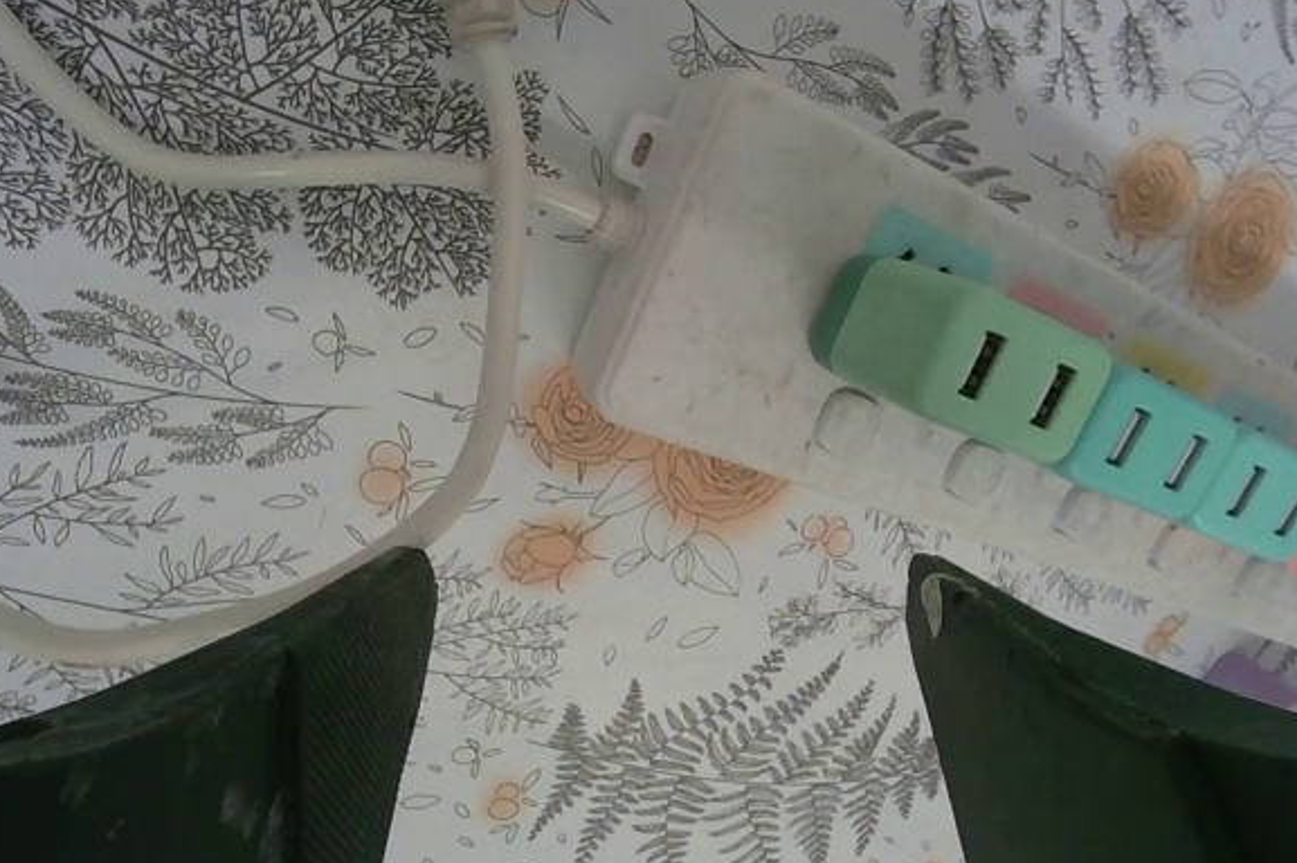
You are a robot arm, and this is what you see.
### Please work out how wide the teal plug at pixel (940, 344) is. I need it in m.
0.025 m

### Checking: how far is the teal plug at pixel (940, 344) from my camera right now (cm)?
15.6 cm

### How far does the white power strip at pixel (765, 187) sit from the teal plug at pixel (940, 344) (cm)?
5.2 cm

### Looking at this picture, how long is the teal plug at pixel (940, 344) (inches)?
2.3 in

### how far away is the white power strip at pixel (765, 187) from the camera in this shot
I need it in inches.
7.2 in

